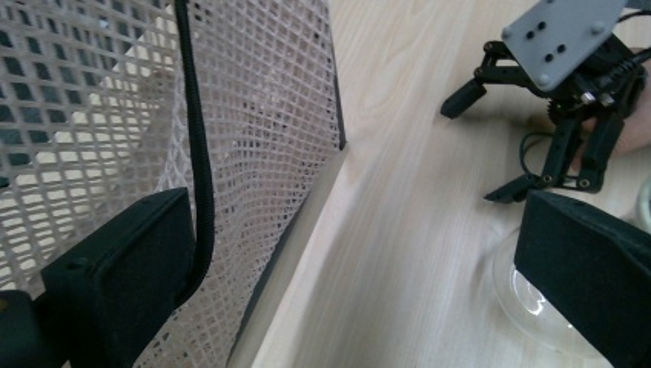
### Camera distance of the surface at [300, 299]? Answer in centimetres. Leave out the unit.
27.1

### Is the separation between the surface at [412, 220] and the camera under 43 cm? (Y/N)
Y

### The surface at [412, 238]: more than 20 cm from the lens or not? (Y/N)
Y

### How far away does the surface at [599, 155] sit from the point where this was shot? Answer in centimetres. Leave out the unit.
22.1

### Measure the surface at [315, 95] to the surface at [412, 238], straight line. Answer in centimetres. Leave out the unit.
14.3

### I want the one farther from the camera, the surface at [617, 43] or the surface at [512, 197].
surface at [512, 197]

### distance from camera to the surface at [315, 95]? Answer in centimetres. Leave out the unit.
24.0

